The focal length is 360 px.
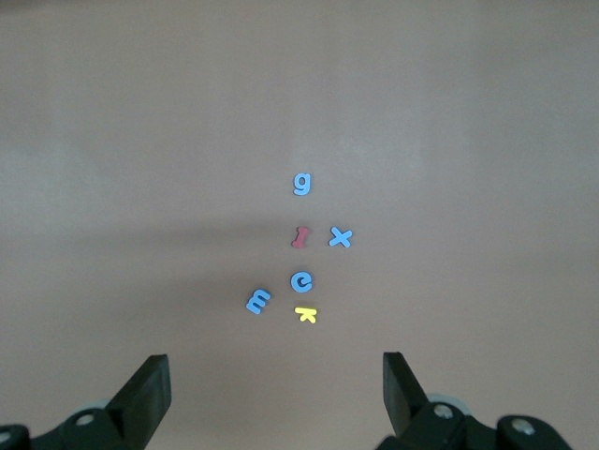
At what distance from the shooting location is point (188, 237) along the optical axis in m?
0.55

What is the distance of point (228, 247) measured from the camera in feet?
1.82

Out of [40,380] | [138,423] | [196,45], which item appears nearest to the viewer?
[138,423]

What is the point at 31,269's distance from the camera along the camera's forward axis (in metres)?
0.55

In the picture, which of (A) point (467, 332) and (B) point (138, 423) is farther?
(A) point (467, 332)

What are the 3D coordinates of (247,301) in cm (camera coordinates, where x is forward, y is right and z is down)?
(56.2, -8.3, 11.6)

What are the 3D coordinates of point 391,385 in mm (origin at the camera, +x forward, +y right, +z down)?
(139, 35, 61)

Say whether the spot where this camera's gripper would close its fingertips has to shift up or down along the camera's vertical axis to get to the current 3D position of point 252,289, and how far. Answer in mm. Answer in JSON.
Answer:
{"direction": "down", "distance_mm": 37}

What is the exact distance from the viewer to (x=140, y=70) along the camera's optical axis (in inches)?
20.78

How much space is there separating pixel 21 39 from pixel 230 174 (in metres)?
0.36

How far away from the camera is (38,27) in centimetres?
52.0

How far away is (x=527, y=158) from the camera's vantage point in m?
0.55

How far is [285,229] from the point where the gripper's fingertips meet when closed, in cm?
39.2

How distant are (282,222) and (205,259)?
5.13 inches

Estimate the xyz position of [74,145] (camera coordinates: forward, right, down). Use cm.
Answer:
(53.7, -33.9, -12.1)

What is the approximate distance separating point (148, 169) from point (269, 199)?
18.6 cm

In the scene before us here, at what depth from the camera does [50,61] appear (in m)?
0.53

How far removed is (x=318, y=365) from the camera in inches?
22.52

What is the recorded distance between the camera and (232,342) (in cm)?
56.7

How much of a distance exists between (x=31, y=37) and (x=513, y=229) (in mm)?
772

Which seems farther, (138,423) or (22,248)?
(22,248)

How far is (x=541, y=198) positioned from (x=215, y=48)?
0.54 meters

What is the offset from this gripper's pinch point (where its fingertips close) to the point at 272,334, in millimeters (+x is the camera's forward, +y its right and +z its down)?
(403, -34, 109)

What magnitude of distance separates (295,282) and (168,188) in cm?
23.9

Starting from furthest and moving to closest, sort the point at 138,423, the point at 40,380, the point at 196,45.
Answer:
the point at 40,380 → the point at 196,45 → the point at 138,423

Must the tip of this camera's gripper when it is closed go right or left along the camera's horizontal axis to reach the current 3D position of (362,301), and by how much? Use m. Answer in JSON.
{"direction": "right", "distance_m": 0.106}
